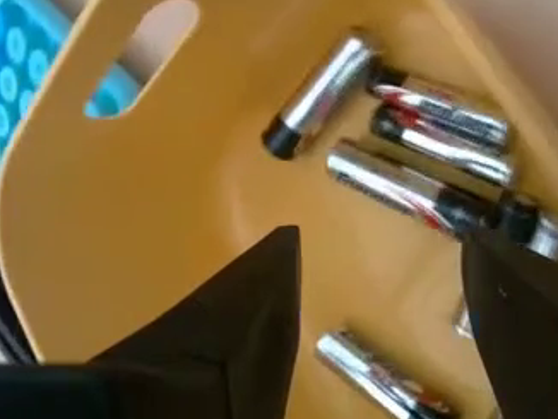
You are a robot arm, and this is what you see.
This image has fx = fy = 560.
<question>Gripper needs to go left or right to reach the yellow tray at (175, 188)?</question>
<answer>left</answer>
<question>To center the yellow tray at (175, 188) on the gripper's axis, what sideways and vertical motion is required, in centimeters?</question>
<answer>left by 6.7 cm, then down by 2.3 cm</answer>
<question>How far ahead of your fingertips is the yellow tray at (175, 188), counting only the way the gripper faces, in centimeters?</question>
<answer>8.8 cm</answer>
